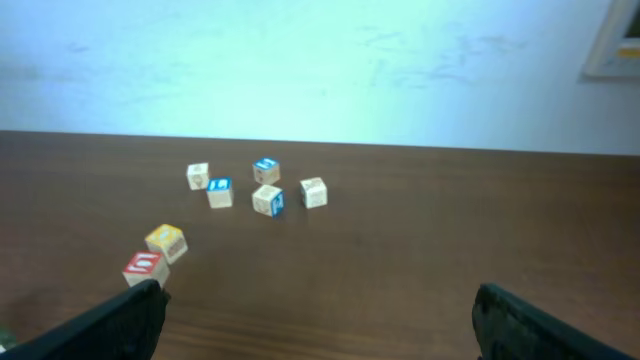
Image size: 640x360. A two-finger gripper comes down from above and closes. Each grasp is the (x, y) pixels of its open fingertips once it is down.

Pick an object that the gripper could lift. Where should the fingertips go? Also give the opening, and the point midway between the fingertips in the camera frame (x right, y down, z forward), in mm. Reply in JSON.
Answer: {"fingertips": [[247, 206], [290, 205]], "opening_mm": 62, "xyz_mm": [-68, 38, 459]}

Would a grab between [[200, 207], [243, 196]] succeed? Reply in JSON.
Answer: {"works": true}

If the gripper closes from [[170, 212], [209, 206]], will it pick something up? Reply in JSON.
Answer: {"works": false, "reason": "finger_hits_object"}

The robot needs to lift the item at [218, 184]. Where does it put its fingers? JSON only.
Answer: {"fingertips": [[203, 199], [240, 195]]}

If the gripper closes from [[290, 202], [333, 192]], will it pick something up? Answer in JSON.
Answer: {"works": true}

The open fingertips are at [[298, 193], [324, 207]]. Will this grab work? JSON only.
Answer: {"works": true}

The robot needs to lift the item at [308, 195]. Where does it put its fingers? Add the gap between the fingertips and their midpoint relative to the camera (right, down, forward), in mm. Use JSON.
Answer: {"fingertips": [[297, 196], [330, 201]], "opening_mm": 50, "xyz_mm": [-5, 29, 470]}

